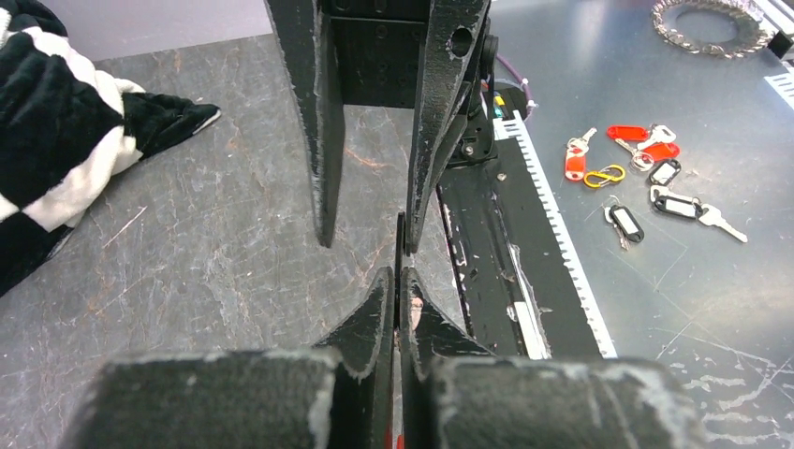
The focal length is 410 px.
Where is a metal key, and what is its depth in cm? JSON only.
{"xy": [713, 219], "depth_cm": 43.5}
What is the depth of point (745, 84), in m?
0.54
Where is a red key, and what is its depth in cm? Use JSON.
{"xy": [619, 131], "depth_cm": 51.2}
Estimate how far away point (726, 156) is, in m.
0.48
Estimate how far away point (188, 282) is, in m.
0.45
